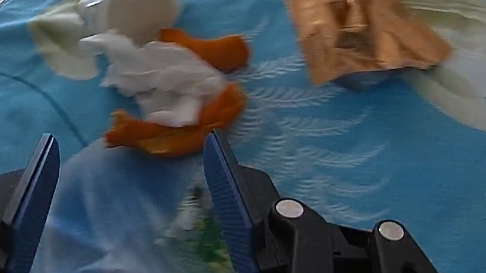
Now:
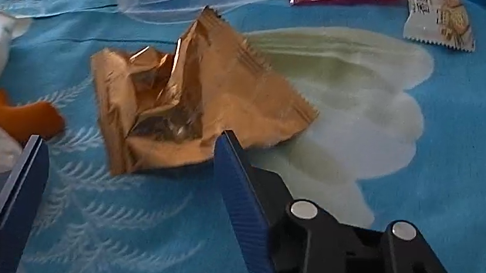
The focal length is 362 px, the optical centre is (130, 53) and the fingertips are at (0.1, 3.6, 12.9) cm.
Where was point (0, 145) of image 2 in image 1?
[201, 69]
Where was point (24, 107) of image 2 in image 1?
[217, 39]
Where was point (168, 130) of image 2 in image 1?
[359, 47]
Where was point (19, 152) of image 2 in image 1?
[220, 75]
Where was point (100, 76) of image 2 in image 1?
[296, 8]
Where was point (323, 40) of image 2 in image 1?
[445, 0]
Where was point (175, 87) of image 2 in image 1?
[358, 18]
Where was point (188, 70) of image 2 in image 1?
[363, 8]
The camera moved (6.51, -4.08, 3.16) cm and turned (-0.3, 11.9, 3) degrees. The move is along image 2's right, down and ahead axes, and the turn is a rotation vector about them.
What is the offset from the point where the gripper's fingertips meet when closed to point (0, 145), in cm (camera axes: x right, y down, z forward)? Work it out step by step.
Same point in image 1: (201, 69)
Lens distortion: too large to triangulate
Depth ~ 17.3 cm
Right of the camera ~ -6.7 cm
Down from the camera ~ 4.7 cm
From the fingertips = (right, down, depth) - fingertips = (-6.7, 4.7, 17.3) - (0.1, 3.6, 12.9) = (-6.8, 1.1, 4.4) cm
Between the fingers? no
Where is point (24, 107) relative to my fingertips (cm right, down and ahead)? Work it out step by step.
Same point in image 1: (217, 39)
Lens distortion: small
With the camera's turn undone = (217, 39) rotated by (0.3, -11.9, -3) degrees = (139, 35)
Parallax in x = 139 - 24 = 115 px
Pixels from centre = 139 - 130 = 9 px
Depth = (focal length * move right - pixels from centre * move ahead) / parallax = (362 * 6.51 - 9 * 3.16) / 115 = (2356.62 - 28.44) / 115 = 2328.18 / 115 = 20.2 cm
Right of the camera ~ -6.2 cm
Down from the camera ~ 3.2 cm
From the fingertips = (right, down, depth) - fingertips = (-6.2, 3.2, 20.2) - (0.1, 3.6, 12.9) = (-6.3, -0.4, 7.3) cm
Between the fingers? no
